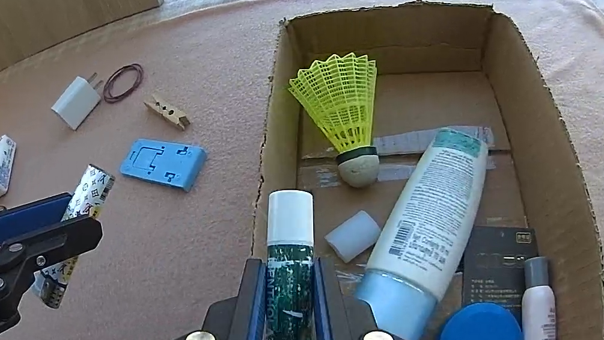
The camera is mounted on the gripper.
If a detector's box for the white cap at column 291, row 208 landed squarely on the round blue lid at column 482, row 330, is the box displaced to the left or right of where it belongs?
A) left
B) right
B
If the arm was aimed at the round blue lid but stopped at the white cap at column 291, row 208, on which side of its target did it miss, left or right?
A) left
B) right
A
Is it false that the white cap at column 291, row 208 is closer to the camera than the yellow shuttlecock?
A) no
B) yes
A
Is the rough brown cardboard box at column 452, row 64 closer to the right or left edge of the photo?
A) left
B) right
B
